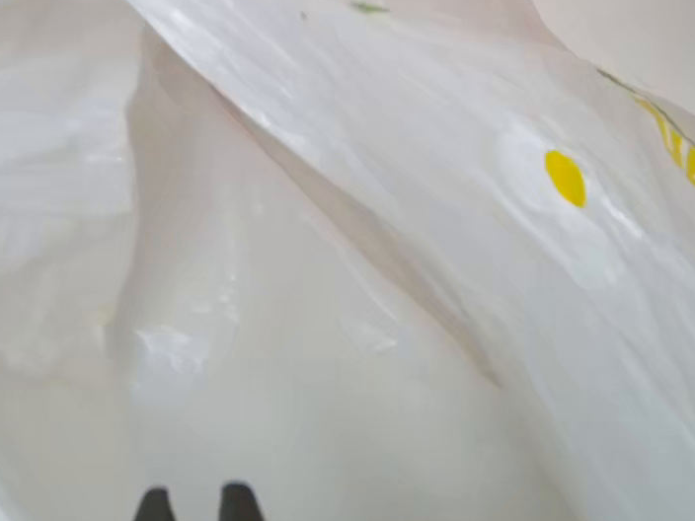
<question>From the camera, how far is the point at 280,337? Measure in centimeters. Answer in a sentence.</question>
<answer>The depth of the point at 280,337 is 30.4 cm.</answer>
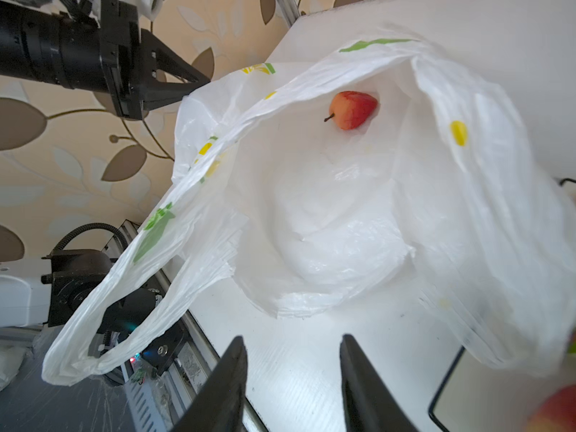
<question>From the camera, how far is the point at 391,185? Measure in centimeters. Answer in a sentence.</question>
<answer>The depth of the point at 391,185 is 29.7 cm.</answer>
